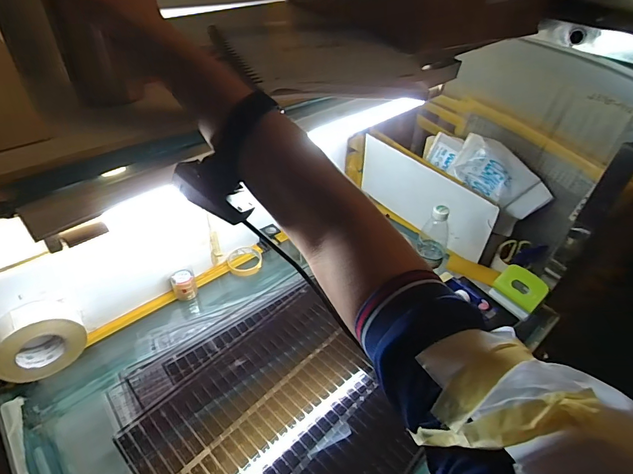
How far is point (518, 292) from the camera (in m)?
0.872
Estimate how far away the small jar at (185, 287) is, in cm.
89.2
